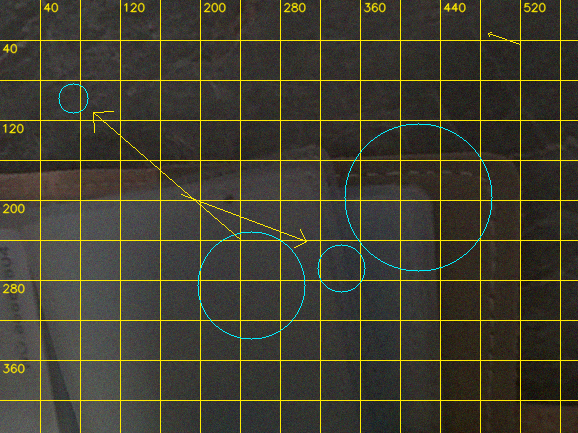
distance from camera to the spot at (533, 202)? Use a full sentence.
The distance from the camera to the spot at (533, 202) is 3.3 inches.
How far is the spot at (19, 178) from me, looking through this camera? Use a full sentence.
The picture puts the spot at (19, 178) at a depth of 4.4 inches.
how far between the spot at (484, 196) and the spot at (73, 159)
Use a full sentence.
A string stretched from the spot at (484, 196) to the spot at (73, 159) would measure 3.0 inches.
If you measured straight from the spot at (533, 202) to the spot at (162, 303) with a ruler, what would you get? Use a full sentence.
The distance of the spot at (533, 202) from the spot at (162, 303) is about 2.5 inches.
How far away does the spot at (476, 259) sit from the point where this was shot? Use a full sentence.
The distance from the camera to the spot at (476, 259) is 3.4 inches.
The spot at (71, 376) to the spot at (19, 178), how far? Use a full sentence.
In the real scene, the spot at (71, 376) and the spot at (19, 178) are separated by 1.6 inches, point to point.
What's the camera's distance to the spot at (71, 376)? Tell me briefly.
The spot at (71, 376) is at a depth of 4.2 inches.
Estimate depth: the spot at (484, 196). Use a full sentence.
From the lens, the spot at (484, 196) is about 3.3 inches away.
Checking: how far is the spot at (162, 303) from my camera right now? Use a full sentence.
Looking through the camera, the spot at (162, 303) is about 3.8 inches away.
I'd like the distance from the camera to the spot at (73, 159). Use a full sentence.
From where the picture was taken, the spot at (73, 159) is about 4.3 inches away.
